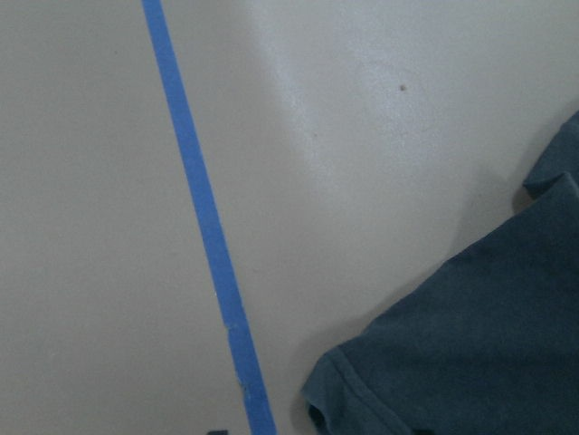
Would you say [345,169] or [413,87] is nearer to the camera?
[345,169]

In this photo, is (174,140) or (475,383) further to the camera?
(174,140)

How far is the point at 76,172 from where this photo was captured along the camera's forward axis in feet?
0.652

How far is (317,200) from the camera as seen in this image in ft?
0.679

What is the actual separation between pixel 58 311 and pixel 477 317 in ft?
0.608

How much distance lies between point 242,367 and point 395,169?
122 mm

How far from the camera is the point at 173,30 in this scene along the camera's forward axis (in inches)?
9.01

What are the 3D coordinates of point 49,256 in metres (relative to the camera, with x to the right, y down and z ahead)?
(-0.106, 0.016, 0.185)

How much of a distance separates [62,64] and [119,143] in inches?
2.17

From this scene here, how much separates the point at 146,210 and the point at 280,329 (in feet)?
0.272

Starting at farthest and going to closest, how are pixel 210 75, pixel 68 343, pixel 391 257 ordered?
pixel 210 75 → pixel 391 257 → pixel 68 343

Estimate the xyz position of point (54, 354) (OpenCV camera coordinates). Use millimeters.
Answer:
(-97, 56, 173)

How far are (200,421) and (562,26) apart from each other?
303 mm

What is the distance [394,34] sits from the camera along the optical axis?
244 millimetres

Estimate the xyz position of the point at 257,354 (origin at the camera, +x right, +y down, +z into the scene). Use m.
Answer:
(-0.014, 0.058, 0.182)

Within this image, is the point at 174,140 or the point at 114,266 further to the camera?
the point at 174,140

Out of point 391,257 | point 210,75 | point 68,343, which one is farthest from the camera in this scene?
point 210,75

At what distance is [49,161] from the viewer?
199 millimetres

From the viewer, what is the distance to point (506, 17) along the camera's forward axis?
0.258 meters

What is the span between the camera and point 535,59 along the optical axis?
0.821 ft

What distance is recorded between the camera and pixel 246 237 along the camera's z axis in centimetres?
19.7

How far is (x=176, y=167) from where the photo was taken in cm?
20.5

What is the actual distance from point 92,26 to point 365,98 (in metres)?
0.151
